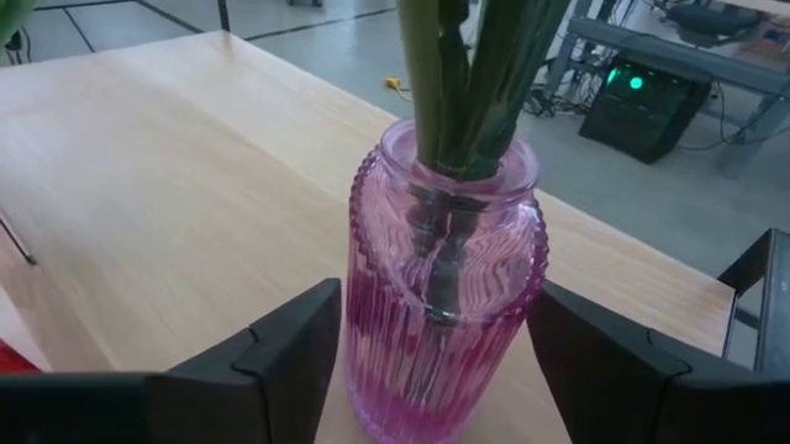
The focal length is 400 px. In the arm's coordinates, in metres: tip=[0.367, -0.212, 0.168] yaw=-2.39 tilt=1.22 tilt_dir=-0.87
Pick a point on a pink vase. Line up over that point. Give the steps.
Pink vase: at (446, 284)
Where the gripper would land: (413, 363)
Gap right in the picture: about -0.004 m
Gap up in the picture: about -0.019 m, after correcting for the viewing angle (in raw pixels, the point is above the landing spot)
Picture right, in the arm's axes = (cos(yaw), sin(yaw)) = (cos(-2.39), sin(-2.39)) = (-0.731, -0.683)
Picture up, in the arm's axes = (-sin(yaw), cos(yaw)) = (0.683, -0.731)
Move = gap right * picture right + gap up * picture up = -0.004 * (-0.731, -0.683) + (-0.019) * (0.683, -0.731) = (-0.010, 0.017) m
Goal = tip + move = (0.367, -0.212) + (-0.010, 0.017) = (0.357, -0.195) m
Length of the move = sqrt((-0.010)^2 + 0.017^2) = 0.01972 m
Already lined up (within 0.02 m)? 0.01972 < 0.02, so yes
